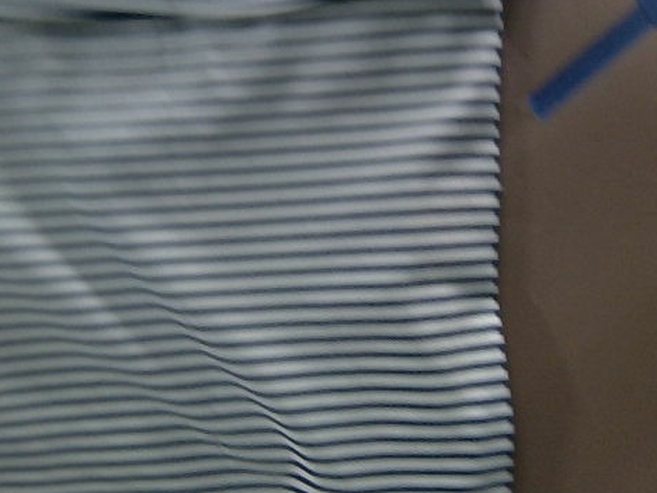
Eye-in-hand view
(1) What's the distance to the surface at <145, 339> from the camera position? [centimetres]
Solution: around 28.0 cm
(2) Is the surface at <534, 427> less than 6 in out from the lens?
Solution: nope
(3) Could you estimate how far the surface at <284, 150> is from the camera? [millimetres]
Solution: around 263 mm
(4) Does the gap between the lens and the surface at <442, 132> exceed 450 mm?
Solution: nope
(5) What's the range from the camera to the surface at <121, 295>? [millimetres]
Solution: around 279 mm
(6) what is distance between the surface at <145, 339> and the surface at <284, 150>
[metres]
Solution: around 0.100 m
